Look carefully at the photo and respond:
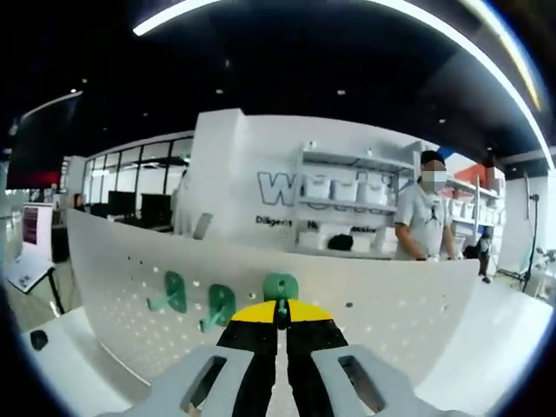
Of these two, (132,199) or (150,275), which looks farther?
(132,199)

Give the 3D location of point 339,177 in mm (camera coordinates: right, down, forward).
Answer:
(821, -532, 2483)

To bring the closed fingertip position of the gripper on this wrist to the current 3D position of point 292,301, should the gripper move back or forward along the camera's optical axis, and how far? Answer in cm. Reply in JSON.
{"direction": "back", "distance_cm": 2.0}

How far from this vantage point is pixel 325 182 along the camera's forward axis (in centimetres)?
194.5

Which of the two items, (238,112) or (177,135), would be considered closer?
(238,112)

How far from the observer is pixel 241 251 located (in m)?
0.136

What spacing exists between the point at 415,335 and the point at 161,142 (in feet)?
15.204

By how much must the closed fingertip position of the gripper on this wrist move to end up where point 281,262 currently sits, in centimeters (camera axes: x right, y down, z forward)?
(-1.1, -2.0, 0.5)

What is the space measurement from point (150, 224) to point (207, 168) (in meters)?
1.188

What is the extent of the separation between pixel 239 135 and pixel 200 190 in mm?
1004

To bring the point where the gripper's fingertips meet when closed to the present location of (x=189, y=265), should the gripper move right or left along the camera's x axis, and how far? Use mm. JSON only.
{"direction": "left", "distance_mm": 91}

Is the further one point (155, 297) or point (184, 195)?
point (184, 195)

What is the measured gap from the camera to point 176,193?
7.785 feet

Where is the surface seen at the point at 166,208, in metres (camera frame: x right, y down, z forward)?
(-1.800, -0.113, 2.490)

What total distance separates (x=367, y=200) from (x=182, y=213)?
8.127ft

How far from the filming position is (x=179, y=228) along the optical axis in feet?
7.826

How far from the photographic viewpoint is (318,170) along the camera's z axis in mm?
2497

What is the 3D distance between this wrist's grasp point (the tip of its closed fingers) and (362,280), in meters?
0.052

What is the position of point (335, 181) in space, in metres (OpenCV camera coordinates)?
(0.603, -0.378, 1.954)

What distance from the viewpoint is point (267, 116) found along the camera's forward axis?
2612 millimetres

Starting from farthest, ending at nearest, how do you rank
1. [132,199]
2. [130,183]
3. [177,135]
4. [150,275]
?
[130,183] > [177,135] > [132,199] > [150,275]

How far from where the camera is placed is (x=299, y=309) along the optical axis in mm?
94

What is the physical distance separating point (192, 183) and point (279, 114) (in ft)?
5.585

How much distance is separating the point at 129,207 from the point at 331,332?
326.0 cm

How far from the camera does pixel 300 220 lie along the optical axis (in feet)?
8.596

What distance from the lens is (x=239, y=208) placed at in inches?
107.23

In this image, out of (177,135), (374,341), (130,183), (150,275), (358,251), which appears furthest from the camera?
(130,183)
